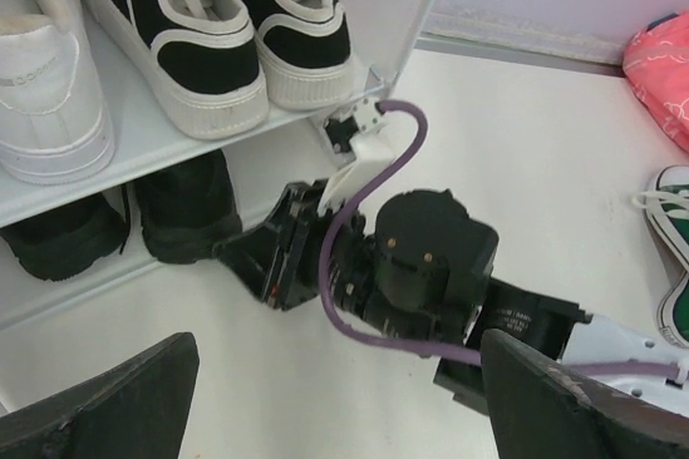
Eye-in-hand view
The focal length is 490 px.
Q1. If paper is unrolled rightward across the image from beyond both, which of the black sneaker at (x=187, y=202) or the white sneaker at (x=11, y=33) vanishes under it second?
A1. The black sneaker

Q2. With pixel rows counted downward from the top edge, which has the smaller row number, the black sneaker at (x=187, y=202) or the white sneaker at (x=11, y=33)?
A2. The white sneaker

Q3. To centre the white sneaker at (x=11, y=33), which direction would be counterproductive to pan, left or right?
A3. Right

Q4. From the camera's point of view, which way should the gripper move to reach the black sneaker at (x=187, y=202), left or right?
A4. Left

